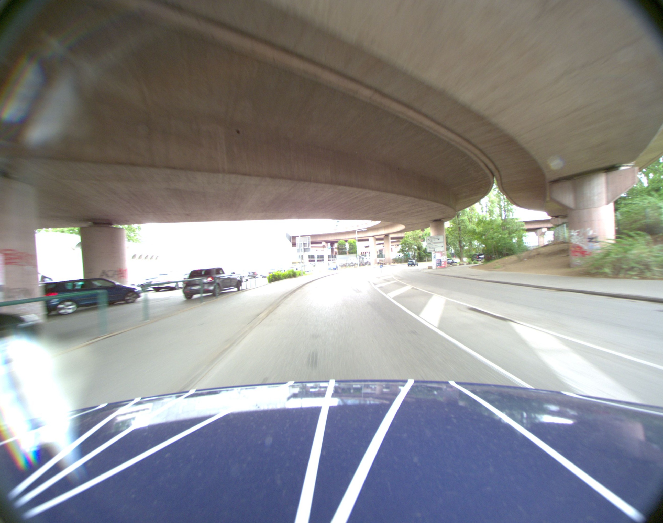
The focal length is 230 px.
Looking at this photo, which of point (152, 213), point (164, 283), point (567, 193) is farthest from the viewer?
point (164, 283)

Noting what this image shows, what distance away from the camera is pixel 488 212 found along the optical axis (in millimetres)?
63720

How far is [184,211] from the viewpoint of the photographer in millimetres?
13402

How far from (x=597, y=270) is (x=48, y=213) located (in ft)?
93.6

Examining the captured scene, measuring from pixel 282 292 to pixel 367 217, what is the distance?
44.7 feet

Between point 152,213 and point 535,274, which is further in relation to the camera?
point 535,274

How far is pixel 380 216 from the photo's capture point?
78.9 ft

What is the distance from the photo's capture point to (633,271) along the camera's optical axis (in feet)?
37.2

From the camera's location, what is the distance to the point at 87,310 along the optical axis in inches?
459

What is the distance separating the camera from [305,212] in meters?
17.3

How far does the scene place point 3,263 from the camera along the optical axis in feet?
22.6

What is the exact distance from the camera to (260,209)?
14924mm

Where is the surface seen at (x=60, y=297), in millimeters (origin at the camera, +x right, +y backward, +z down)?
(-11363, -9718, 1375)

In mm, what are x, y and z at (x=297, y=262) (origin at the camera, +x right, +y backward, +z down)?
(-10294, -67976, -497)

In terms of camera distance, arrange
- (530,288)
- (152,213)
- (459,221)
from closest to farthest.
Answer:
(530,288) < (152,213) < (459,221)

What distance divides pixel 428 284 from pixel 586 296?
7.19 metres

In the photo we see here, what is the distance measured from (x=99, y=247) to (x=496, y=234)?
125 feet

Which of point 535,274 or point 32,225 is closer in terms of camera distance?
point 32,225

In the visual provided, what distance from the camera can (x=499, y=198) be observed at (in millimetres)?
65289

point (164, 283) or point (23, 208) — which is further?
point (164, 283)

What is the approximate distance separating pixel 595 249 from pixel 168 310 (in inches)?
948

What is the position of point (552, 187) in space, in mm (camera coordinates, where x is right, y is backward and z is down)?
(15278, -16172, -5349)

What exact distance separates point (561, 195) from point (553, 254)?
25.1 feet
